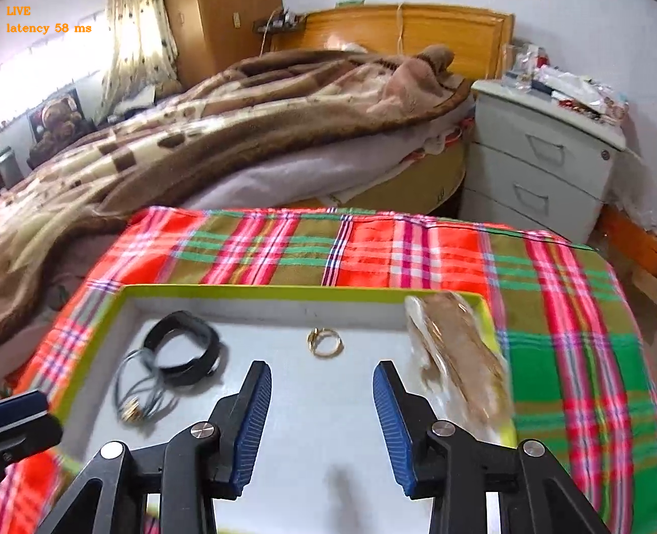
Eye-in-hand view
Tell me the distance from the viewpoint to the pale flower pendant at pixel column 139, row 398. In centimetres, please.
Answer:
Around 16.1 centimeters.
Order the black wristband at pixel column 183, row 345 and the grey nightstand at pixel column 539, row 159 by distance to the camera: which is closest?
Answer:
The black wristband.
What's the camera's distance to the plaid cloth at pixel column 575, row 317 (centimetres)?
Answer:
Around 19.7 centimeters.
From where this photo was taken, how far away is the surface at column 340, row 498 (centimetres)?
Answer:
Around 13.0 centimeters.
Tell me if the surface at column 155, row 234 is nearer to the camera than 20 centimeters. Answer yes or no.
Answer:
No.
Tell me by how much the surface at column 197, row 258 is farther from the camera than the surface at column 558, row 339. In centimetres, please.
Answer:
Around 9.4 centimeters.
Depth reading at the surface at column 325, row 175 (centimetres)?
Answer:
Around 52.2 centimeters.
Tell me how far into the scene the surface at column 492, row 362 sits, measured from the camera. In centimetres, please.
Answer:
Around 13.3 centimeters.
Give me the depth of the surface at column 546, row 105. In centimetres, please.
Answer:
Around 51.2 centimeters.
